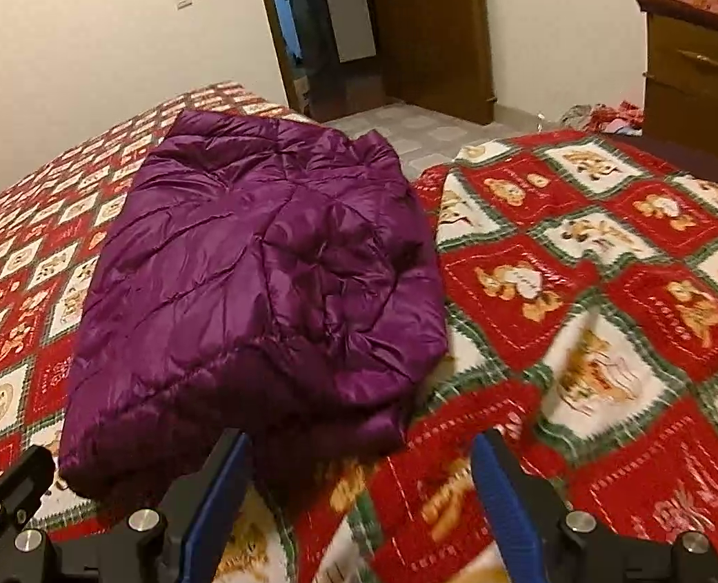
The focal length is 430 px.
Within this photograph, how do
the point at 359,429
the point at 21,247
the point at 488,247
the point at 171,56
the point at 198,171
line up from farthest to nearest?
the point at 171,56
the point at 21,247
the point at 198,171
the point at 488,247
the point at 359,429

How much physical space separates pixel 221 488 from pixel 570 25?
212.4 centimetres

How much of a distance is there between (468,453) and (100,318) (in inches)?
9.94

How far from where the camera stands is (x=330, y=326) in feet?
0.650

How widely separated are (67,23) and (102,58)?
1.104 ft

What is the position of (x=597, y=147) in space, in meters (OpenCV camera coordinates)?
(0.262, -0.165, 0.401)

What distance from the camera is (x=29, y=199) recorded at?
2.787 feet

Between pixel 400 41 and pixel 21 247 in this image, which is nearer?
pixel 21 247

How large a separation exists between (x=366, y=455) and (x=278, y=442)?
0.136 feet

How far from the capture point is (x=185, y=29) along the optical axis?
1956 mm

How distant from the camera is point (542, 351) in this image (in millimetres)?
209

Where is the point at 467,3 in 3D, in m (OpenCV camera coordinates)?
(0.585, -1.586, 1.883)

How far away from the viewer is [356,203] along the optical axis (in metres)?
0.298

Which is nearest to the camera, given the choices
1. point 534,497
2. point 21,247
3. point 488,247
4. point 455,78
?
point 534,497

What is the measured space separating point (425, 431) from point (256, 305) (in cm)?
9.3

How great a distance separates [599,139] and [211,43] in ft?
7.808

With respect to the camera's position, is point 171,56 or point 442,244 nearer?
point 442,244

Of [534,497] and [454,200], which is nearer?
[534,497]

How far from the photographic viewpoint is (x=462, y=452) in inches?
6.66

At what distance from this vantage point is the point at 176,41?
6.463ft

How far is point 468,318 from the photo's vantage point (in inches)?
9.53

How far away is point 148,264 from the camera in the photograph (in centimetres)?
25.5

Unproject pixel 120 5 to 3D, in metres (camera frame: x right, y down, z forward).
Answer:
(-1.310, -1.629, 1.691)
